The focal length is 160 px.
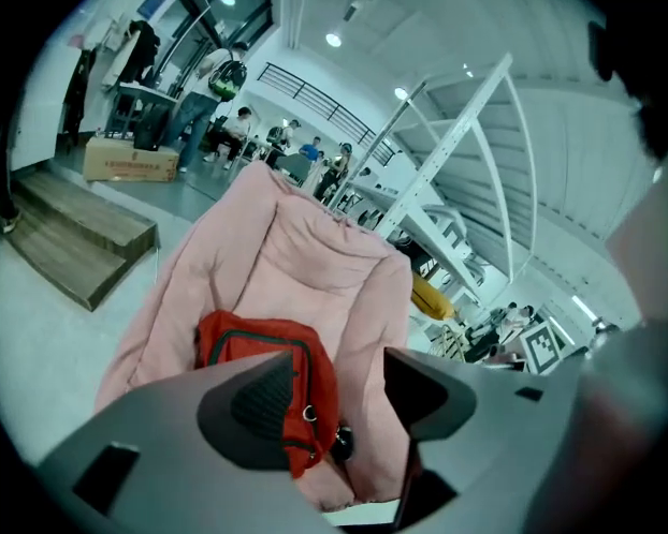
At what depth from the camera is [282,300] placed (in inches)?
16.89

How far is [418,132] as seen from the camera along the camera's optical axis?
591 millimetres

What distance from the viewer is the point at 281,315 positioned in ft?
1.380

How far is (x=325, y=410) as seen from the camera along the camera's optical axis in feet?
0.887

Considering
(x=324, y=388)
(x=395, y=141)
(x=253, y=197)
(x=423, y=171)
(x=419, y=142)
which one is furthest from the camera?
(x=395, y=141)

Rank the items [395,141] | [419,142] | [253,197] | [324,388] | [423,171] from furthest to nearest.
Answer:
1. [395,141]
2. [419,142]
3. [423,171]
4. [253,197]
5. [324,388]

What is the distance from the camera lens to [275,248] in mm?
418

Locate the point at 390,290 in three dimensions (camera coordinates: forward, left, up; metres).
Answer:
(0.491, -0.177, -0.073)

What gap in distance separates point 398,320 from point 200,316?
493mm

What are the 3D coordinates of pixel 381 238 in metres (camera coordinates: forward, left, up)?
(0.506, -0.154, 0.092)

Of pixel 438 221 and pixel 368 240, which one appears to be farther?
pixel 438 221

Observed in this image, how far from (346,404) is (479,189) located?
1.109m

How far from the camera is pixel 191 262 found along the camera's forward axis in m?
0.247

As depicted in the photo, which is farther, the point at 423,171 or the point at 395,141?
the point at 395,141

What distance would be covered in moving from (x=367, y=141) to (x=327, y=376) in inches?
221.36

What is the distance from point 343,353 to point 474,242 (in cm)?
166.5

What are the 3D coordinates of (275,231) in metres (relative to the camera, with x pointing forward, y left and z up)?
(0.414, 0.156, 0.096)

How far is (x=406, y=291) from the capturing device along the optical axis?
1.634 ft

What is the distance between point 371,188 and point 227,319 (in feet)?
2.231

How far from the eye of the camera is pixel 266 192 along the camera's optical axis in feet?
1.233

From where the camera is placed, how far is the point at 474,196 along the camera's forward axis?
0.736 m

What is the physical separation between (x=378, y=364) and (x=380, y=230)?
15.79 inches
